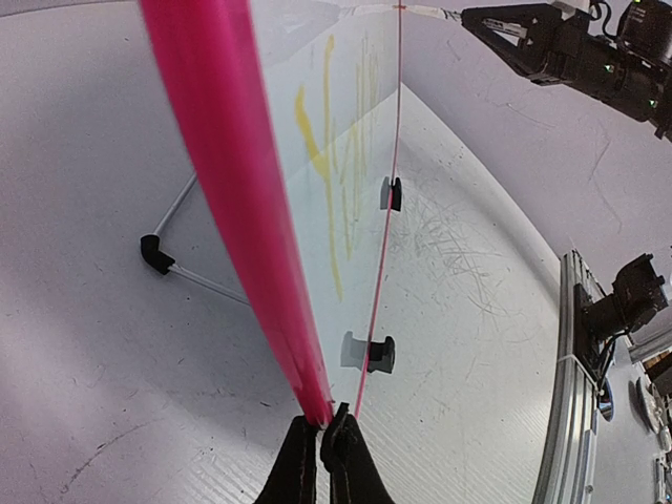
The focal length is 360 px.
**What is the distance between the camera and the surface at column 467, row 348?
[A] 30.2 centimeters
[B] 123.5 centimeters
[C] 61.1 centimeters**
A

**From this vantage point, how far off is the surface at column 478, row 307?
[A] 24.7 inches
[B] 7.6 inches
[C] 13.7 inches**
C

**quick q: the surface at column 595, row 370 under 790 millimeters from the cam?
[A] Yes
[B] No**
A

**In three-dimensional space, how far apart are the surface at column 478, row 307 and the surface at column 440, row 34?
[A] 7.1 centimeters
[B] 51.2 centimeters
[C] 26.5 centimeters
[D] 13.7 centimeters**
B

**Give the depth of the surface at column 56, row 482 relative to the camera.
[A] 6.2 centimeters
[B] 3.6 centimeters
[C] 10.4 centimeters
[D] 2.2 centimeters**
C

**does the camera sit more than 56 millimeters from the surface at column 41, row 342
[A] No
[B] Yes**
B

